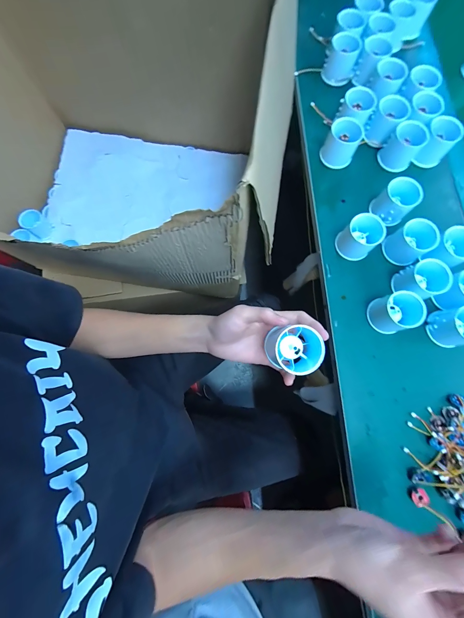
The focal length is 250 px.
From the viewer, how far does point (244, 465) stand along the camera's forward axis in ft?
1.627

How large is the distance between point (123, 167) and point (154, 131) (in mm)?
274

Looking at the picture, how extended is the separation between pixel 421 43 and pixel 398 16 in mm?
108

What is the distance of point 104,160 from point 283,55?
52.2cm

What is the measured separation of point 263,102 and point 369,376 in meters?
0.428

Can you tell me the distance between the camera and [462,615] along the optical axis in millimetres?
188

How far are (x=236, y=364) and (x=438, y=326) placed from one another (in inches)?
31.14

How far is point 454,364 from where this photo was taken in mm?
370

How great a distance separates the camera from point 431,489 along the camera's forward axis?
33.5cm

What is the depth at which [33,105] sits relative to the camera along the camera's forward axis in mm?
691

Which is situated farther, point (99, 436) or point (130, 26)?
point (130, 26)

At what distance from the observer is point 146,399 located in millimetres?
419

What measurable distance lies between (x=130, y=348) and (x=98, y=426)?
0.103 m

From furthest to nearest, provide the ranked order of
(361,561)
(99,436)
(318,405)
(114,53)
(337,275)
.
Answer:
(114,53)
(318,405)
(337,275)
(99,436)
(361,561)

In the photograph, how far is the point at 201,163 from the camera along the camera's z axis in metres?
0.678

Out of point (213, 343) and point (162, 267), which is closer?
point (213, 343)

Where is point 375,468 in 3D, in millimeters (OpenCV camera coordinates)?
(195, 217, 337)

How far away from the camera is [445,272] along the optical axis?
355 millimetres

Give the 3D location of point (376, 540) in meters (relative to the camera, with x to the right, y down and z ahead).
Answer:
(0.125, 0.200, 0.214)

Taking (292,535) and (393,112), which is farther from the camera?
(393,112)

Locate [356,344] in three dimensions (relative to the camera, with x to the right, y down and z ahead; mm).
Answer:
(194, 55, 384)

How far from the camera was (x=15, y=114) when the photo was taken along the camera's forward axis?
70.3 cm

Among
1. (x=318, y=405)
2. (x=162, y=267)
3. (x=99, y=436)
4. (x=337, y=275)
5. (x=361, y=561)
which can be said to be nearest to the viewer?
(x=361, y=561)
